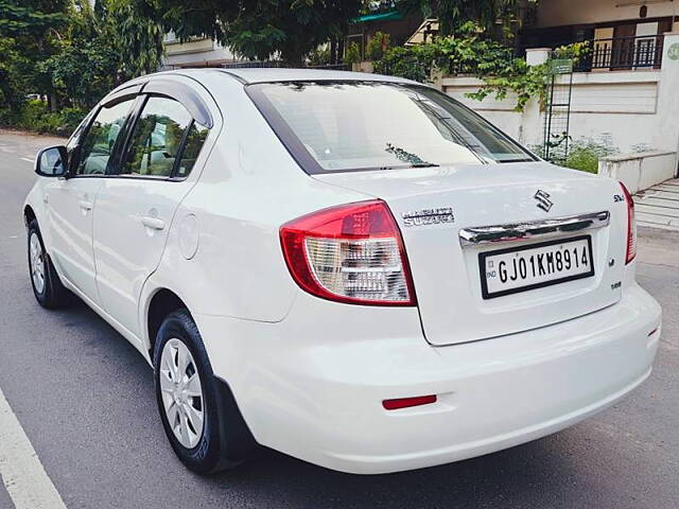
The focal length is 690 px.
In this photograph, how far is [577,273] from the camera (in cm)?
255

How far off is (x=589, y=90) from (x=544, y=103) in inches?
33.7

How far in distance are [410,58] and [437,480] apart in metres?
14.4

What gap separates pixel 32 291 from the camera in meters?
5.62

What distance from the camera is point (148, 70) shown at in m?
24.9

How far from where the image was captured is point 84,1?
105 ft

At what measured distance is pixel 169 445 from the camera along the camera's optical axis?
10.2ft

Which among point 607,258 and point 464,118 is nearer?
point 607,258

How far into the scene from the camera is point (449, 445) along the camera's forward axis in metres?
2.15

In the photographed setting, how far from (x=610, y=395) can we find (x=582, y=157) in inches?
366

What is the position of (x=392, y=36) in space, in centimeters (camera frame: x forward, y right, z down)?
(2188, 168, -696)

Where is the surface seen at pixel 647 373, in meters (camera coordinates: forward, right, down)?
(2.75, 1.24, 0.48)

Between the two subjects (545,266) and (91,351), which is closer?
(545,266)

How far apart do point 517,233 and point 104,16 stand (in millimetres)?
31073

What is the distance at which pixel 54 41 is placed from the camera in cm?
3175

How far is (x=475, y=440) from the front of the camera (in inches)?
86.0

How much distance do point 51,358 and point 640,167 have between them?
343 inches

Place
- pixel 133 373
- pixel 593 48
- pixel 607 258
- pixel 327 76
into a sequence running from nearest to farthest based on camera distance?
pixel 607 258 < pixel 327 76 < pixel 133 373 < pixel 593 48

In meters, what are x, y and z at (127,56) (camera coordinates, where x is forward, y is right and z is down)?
(25.22, -7.79, -7.28)

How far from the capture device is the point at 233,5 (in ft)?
44.1

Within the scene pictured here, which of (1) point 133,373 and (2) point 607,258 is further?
(1) point 133,373

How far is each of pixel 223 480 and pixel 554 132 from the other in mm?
11591

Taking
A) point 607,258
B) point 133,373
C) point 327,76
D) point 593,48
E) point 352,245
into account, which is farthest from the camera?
point 593,48
